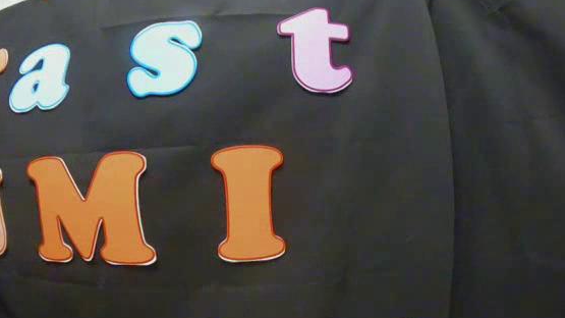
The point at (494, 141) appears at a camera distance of 0.71 m.
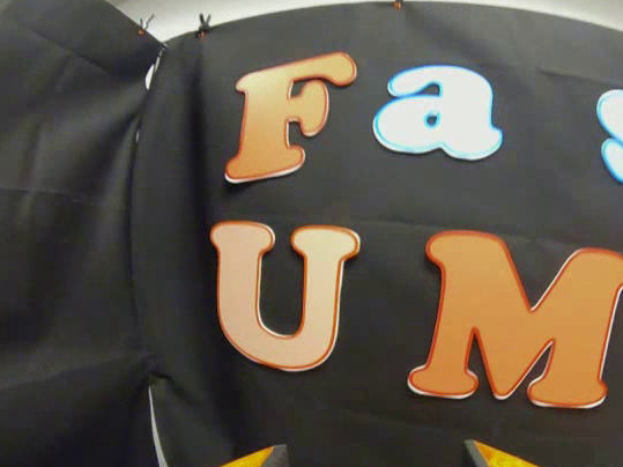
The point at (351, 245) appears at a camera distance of 0.63 m.
